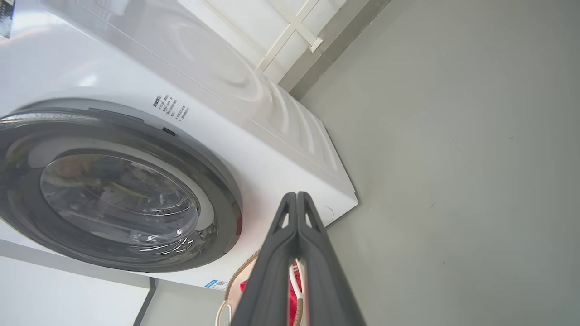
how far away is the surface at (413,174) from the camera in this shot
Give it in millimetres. Roughly 469 mm from the viewpoint.
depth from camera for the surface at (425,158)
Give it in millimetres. About 465 mm from the camera.
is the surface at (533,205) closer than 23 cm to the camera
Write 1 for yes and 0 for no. 0
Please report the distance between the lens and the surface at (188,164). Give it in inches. Looks like 13.5 in.
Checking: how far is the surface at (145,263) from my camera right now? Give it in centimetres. That's 53.5 cm.
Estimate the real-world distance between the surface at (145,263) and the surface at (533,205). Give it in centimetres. Approximately 76.3 cm.
